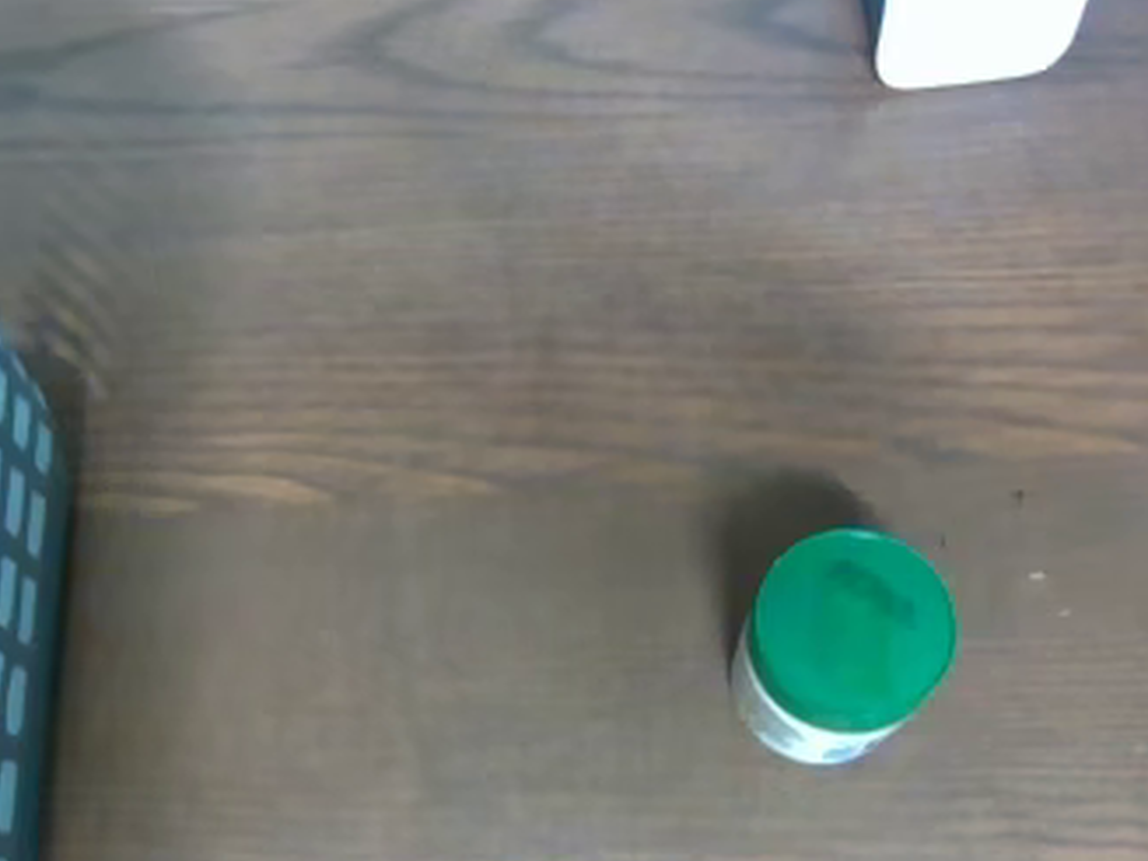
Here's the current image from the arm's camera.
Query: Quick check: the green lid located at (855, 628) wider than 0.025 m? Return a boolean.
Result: true
